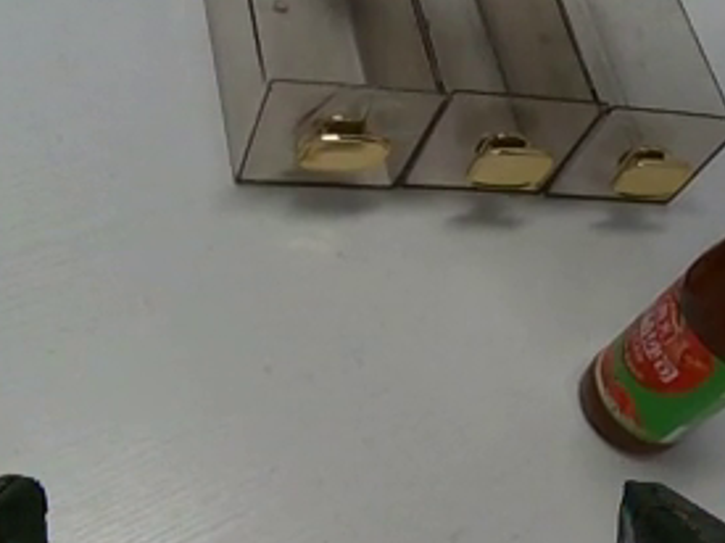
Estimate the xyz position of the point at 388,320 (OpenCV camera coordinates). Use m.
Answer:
(0.012, 0.022, 0.454)

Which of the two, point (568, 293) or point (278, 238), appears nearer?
point (278, 238)

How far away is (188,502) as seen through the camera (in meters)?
0.38

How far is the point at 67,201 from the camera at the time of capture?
43.4 cm

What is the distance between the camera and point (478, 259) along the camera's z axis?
489 mm

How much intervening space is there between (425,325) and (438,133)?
0.278ft

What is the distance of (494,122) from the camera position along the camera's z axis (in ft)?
1.53

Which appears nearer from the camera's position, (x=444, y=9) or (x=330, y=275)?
(x=330, y=275)

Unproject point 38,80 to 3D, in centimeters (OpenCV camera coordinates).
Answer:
(-14.2, -8.3, 46.4)

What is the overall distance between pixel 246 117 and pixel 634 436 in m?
0.21

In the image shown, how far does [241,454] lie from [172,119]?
164 mm

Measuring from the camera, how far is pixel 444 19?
1.890 feet

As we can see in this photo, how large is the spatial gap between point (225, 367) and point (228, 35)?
159 mm

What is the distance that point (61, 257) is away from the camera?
0.42 meters

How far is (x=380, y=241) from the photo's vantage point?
47.6cm

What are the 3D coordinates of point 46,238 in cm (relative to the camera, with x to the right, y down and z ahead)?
(-12.7, -1.3, 42.1)

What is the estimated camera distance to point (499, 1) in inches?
23.62

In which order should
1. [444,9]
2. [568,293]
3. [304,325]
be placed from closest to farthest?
1. [304,325]
2. [568,293]
3. [444,9]

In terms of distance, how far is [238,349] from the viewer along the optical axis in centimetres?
42.1

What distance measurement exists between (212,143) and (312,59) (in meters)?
0.08

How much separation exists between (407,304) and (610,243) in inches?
4.90

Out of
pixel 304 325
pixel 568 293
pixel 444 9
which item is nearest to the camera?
pixel 304 325
